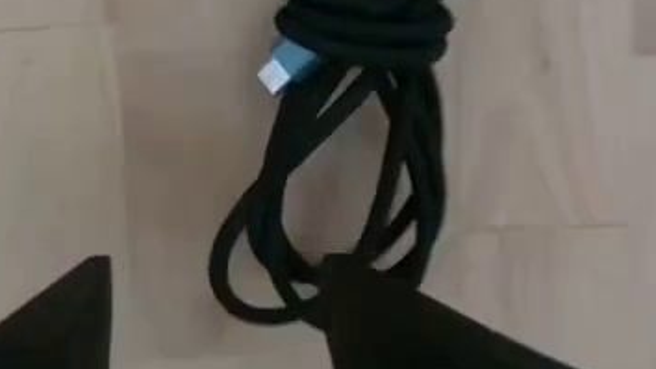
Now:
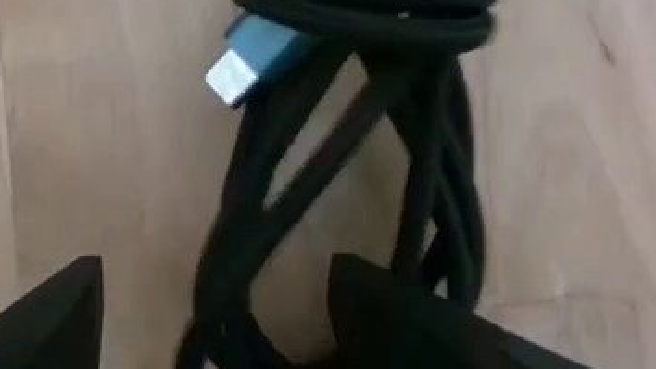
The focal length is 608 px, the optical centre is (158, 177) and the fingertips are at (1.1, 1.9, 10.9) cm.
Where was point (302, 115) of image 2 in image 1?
[321, 103]
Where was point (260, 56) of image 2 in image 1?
[292, 65]
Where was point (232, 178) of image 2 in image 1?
[273, 141]
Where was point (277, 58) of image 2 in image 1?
[303, 67]
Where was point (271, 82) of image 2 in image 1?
[299, 81]
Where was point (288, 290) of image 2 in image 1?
[312, 197]
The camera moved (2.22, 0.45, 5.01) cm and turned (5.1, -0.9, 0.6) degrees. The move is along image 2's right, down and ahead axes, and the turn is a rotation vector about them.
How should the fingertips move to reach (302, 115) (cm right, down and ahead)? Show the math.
Match in image 1: (321, 103)
Lens distortion: small
Corrected for the turn = (321, 103) rotated by (-5.1, 0.9, -0.6) degrees = (330, 156)
Disparity in y = 156 − 115 = 41 px
Pixels from centre = 156 − 177 = -21 px
Depth = (focal length × move down − pixels from centre × move ahead) ÷ disparity = (608 × 0.45 − (-21) × 5.01) ÷ 41 = (273.6 − (-105.21)) ÷ 41 = 378.81 ÷ 41 = 9.2 cm
Right of the camera = (x − centre x) × depth ÷ focal length = (302 − 158) × 9.2 ÷ 608 = 2.2 cm
Down from the camera = (y − centre y) × depth ÷ focal length = (115 − 177) × 9.2 ÷ 608 = -0.9 cm
From the fingertips = (right, down, depth) − fingertips = (2.2, -0.9, 9.2) − (1.1, 1.9, 10.9) = (1.1, -2.8, -1.7) cm
Between the fingers? no
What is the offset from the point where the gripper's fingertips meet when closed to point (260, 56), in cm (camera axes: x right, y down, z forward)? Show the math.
Match in image 1: (292, 65)
Lens distortion: small
Corrected for the turn = (292, 65) rotated by (-5.1, 0.9, -0.6) degrees = (299, 118)
Disparity in y = 118 − 56 = 62 px
Pixels from centre = 118 − 177 = -59 px
Depth = (focal length × move down − pixels from centre × move ahead) ÷ disparity = (608 × 0.45 − (-59) × 5.01) ÷ 62 = (273.6 − (-295.59)) ÷ 62 = 569.19 ÷ 62 = 9.2 cm
Right of the camera = (x − centre x) × depth ÷ focal length = (260 − 158) × 9.2 ÷ 608 = 1.5 cm
Down from the camera = (y − centre y) × depth ÷ focal length = (56 − 177) × 9.2 ÷ 608 = -1.8 cm
From the fingertips = (right, down, depth) − fingertips = (1.5, -1.8, 9.2) − (1.1, 1.9, 10.9) = (0.4, -3.7, -1.7) cm
Between the fingers? no
